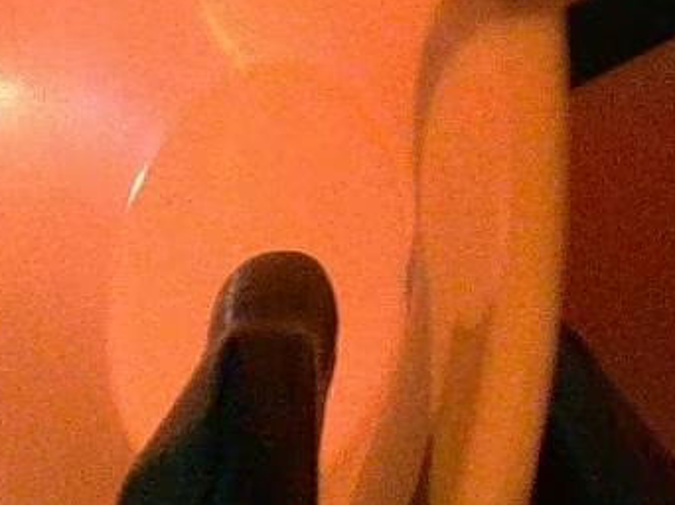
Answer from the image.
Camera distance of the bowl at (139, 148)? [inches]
Approx. 7.3 in
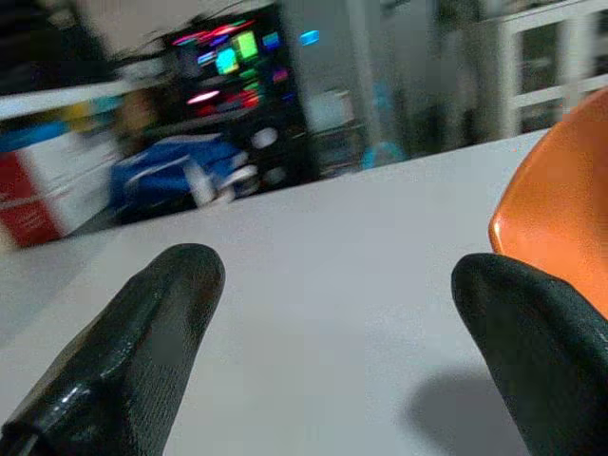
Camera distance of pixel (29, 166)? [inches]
Approx. 31.8 in
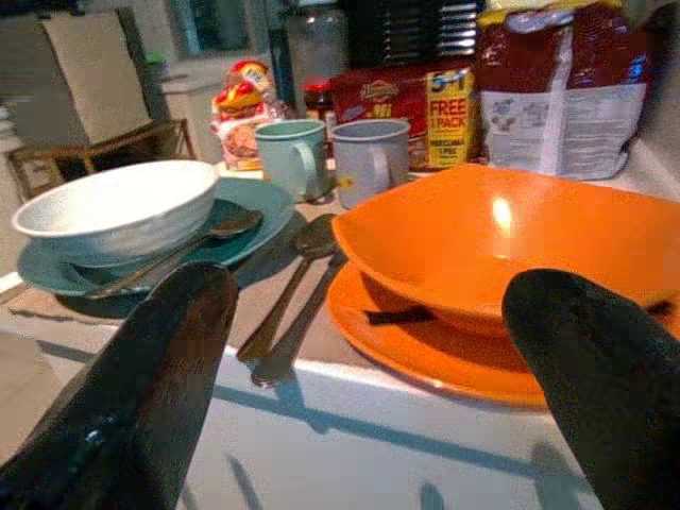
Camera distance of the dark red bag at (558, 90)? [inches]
Approx. 16.7 in
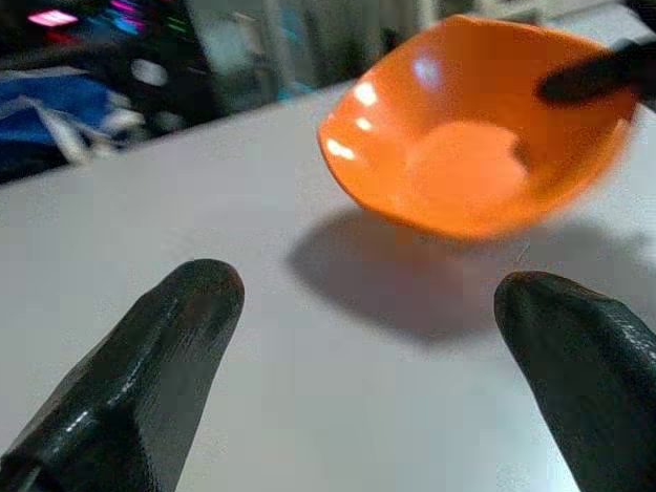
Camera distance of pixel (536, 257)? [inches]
Approx. 11.9 in
